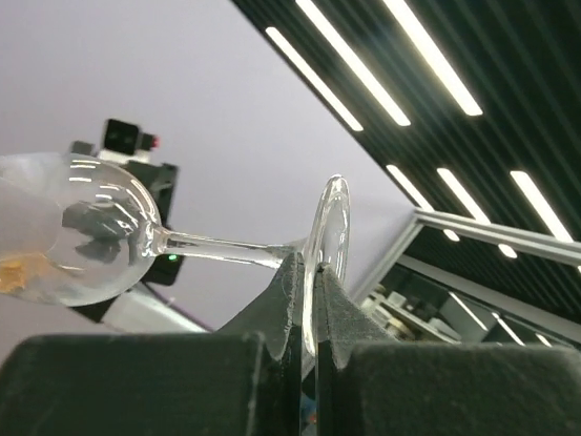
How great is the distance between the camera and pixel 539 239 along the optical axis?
68.3 centimetres

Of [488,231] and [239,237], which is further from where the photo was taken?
[239,237]

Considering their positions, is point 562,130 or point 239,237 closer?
point 239,237

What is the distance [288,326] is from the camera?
8.4 cm

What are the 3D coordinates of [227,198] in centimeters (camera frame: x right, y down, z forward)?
(-13.0, -4.1, 85.8)

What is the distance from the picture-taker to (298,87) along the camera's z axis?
87.3 centimetres

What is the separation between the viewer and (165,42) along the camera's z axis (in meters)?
0.769

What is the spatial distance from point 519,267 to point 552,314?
674 millimetres

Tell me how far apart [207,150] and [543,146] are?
7.217ft

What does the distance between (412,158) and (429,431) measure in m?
3.783

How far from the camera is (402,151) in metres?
3.638

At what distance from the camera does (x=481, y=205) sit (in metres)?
3.390

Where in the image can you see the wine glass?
(75, 231)

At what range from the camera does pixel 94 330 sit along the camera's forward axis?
825mm

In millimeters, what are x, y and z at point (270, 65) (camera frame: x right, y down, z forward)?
(-41, -314, 845)

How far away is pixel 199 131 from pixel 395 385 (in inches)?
32.57

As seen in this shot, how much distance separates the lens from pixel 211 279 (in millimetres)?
876

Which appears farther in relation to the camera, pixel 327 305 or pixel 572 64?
pixel 572 64
